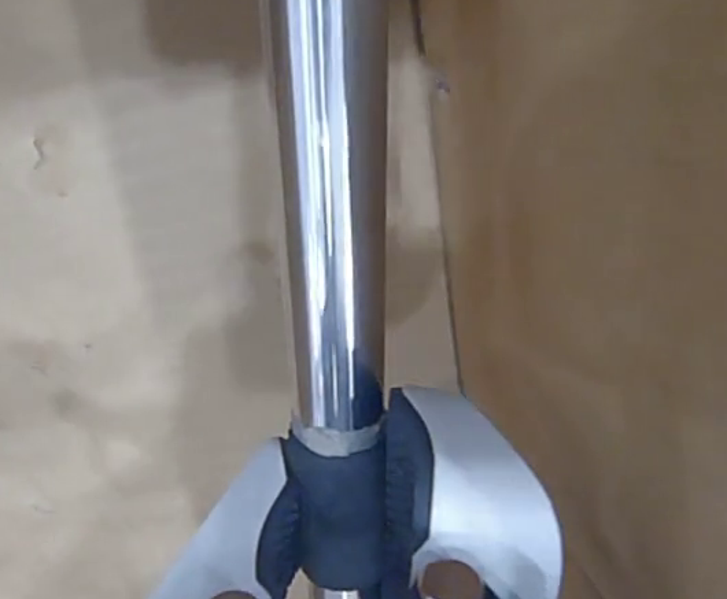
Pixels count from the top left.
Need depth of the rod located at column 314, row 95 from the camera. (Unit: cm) 9.1 cm
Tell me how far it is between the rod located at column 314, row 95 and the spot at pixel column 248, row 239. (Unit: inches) 3.5 in
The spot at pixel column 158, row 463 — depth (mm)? 188 mm
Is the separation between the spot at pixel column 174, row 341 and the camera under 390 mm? yep
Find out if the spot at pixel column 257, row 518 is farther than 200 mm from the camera nope
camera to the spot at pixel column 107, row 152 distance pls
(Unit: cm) 16.6 cm
